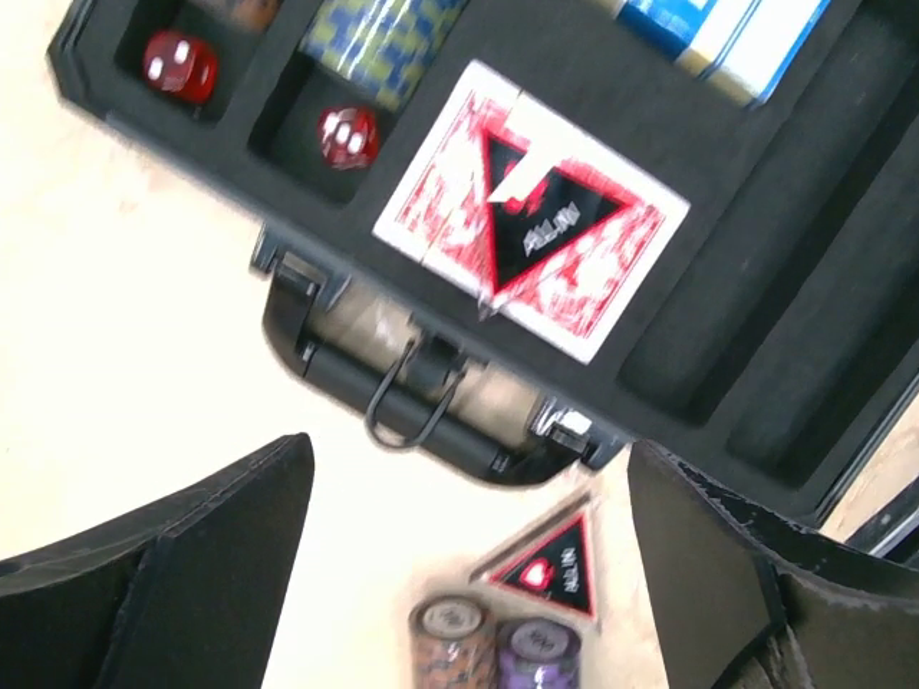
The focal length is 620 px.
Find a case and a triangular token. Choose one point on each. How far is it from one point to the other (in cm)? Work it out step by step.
Case: pixel (870, 187), depth ≈ 22.7 cm
Triangular token: pixel (540, 570), depth ≈ 29.7 cm
Offset across the image ≈ 20.4 cm
Depth offset = 29.7 - 22.7 = 7.0 cm
Straight-line distance = √(offset across the image² + depth offset²) = √(20.4² + 7.0²) = 21.6 cm
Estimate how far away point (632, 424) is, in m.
0.238
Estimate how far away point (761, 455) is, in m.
0.265
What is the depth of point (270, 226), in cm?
21.8
